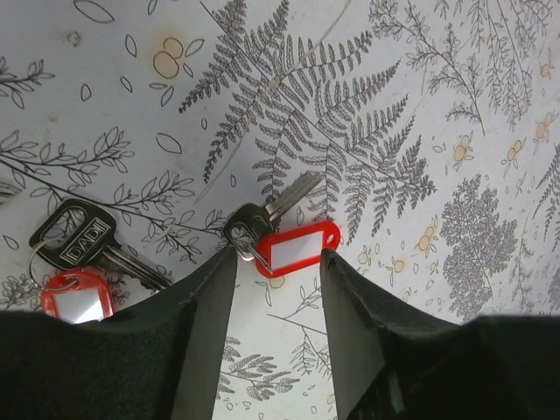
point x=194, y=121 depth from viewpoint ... 5.0 in.
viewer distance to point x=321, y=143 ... 6.2 in.
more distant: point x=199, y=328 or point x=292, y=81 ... Point x=292, y=81.
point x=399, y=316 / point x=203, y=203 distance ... 3.5 in.
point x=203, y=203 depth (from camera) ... 5.4 in.
